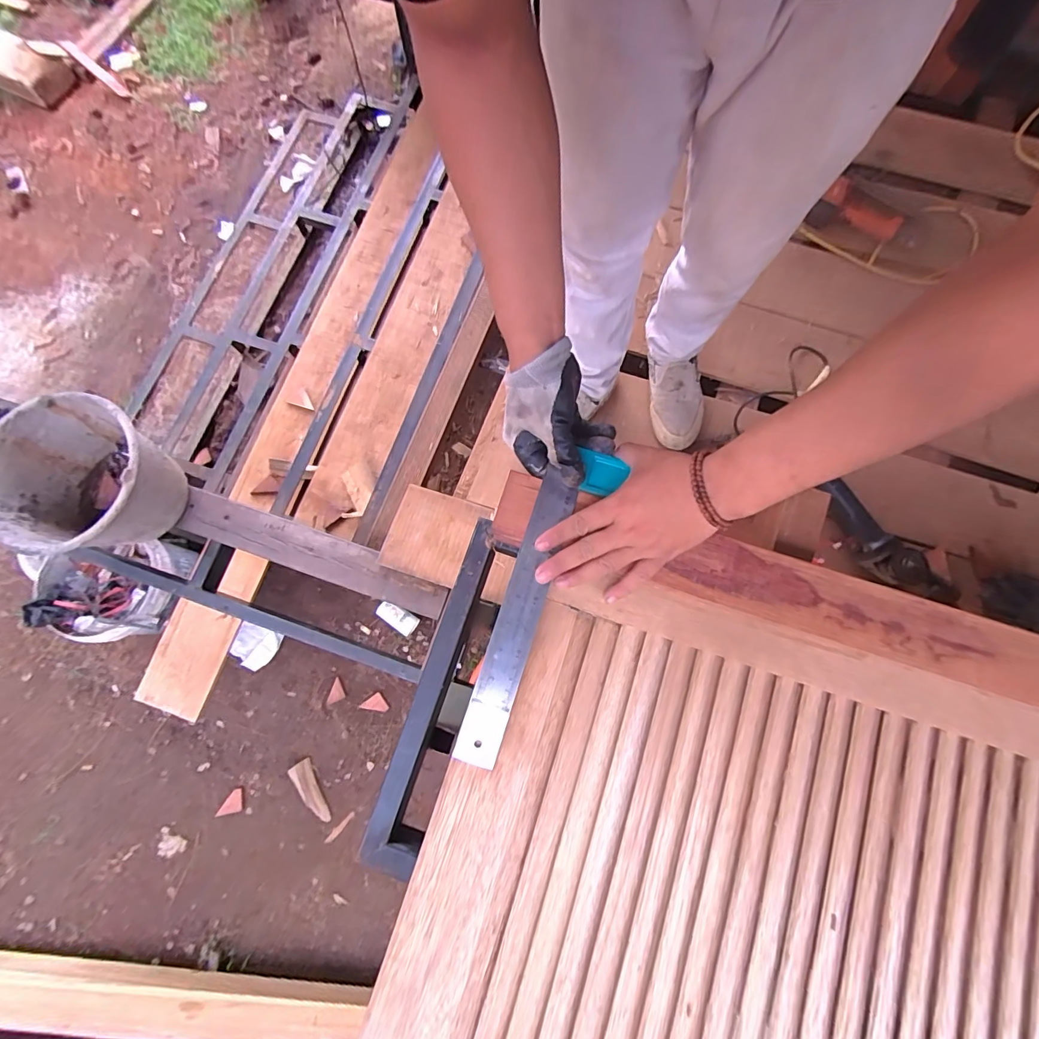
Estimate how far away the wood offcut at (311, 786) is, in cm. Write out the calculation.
Edges: (300, 759), (326, 823)
Actual span ≈ 21.0 cm
Span in pixels = √((326 - 300)² + (823 - 759)²) = 69 px
Focal length ≈ 460 px
Depth = focal length × actual span / span in pixels = 460 × 21.0 / 69 = 140.0 cm
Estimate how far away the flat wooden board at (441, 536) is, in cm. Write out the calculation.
Edges: (450, 495), (416, 578)
Actual span ≈ 18.3 cm
Span in pixels = √((450 - 416)² + (578 - 495)²) = 90 px
Depth = focal length × actual span / span in pixels = 460 × 18.3 / 90 = 93.5 cm
